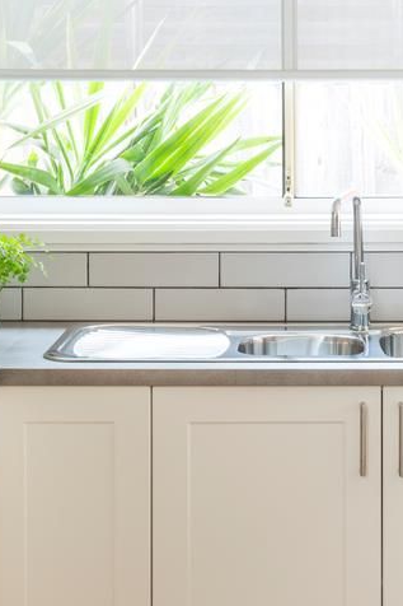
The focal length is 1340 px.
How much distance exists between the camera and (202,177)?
11.2ft

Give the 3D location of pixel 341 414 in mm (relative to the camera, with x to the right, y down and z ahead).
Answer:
(278, 221, 2654)

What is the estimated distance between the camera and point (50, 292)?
130 inches

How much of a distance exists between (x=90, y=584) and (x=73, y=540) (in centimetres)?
10

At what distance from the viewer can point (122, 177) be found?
344 centimetres

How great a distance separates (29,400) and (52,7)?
3.77 ft

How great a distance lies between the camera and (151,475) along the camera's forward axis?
2.69 metres

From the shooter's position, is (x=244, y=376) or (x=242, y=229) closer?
(x=244, y=376)

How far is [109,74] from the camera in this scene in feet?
11.0

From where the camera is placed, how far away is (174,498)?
8.79ft

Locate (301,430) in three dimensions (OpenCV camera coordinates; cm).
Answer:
(20, 25, 266)

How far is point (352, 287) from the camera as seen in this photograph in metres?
3.13

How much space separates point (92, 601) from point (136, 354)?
1.85ft

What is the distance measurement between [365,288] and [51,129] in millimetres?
920

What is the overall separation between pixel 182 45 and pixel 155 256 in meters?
0.53

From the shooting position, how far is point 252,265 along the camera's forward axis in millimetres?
3285

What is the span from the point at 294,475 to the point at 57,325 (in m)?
0.87

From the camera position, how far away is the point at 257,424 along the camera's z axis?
8.75ft

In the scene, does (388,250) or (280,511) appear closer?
(280,511)

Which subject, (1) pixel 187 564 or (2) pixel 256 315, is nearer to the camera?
(1) pixel 187 564

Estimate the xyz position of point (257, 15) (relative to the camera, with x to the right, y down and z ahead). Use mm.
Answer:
(139, -707, 3341)
